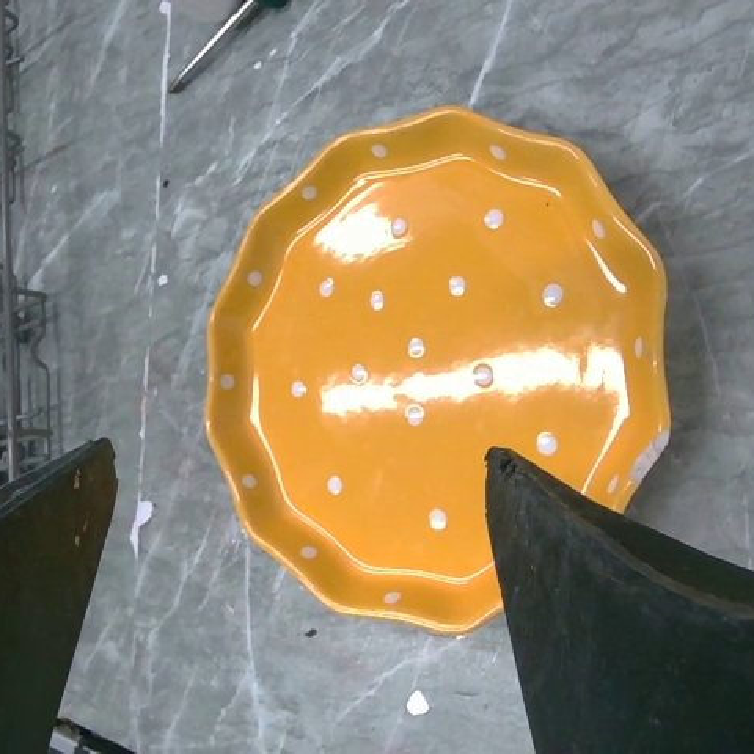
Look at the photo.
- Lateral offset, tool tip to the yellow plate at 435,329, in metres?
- Right: 0.050 m
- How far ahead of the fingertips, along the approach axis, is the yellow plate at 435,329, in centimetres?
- 10.4 cm
